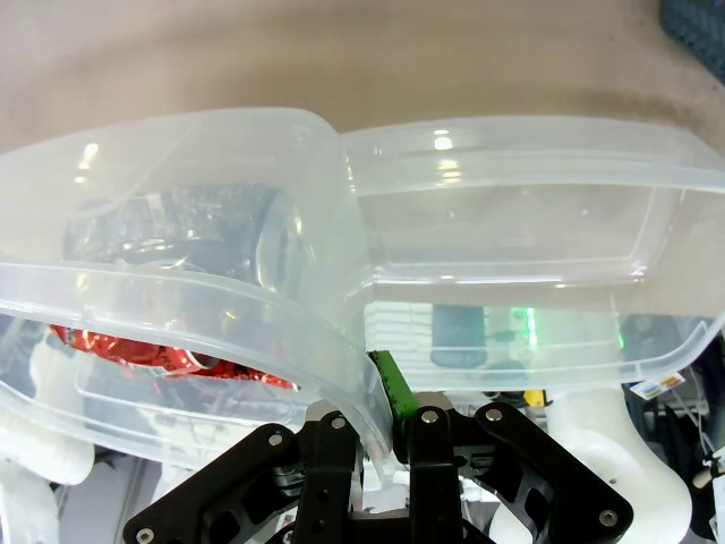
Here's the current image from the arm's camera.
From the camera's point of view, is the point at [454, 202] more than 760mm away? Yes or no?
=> no
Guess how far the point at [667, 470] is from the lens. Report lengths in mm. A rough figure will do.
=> 353
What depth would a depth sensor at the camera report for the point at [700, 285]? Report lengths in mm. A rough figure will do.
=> 329
